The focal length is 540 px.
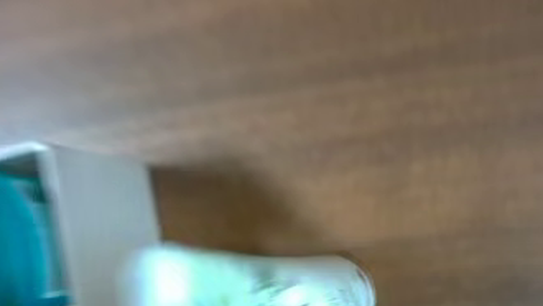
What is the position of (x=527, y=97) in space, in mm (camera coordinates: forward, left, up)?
(297, -146, 32)

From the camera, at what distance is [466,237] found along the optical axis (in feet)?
0.96

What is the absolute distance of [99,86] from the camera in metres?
0.36

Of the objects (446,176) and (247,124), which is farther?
(247,124)

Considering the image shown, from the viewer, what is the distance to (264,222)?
32.1 cm

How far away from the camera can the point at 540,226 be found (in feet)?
0.94

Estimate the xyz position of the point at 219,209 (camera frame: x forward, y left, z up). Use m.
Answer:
(0.328, 0.031, -0.035)

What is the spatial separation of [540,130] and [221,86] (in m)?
0.19

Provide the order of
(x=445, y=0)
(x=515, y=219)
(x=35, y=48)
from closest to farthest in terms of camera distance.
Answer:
(x=515, y=219), (x=445, y=0), (x=35, y=48)

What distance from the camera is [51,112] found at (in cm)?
36.1

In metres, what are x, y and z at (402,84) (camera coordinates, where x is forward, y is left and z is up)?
(0.313, -0.077, 0.040)

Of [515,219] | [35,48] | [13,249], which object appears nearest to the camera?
[13,249]

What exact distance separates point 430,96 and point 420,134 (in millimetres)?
23

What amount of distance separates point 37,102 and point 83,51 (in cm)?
4.5

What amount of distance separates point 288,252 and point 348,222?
0.130 ft

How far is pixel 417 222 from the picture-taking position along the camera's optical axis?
11.86 inches

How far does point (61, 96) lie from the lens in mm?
361

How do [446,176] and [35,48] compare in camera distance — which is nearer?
[446,176]

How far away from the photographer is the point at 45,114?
0.36 metres

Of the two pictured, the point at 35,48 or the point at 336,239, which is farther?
the point at 35,48

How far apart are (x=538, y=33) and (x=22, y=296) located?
0.968 ft

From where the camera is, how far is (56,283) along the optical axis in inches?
9.42

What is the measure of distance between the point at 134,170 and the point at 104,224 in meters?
0.06
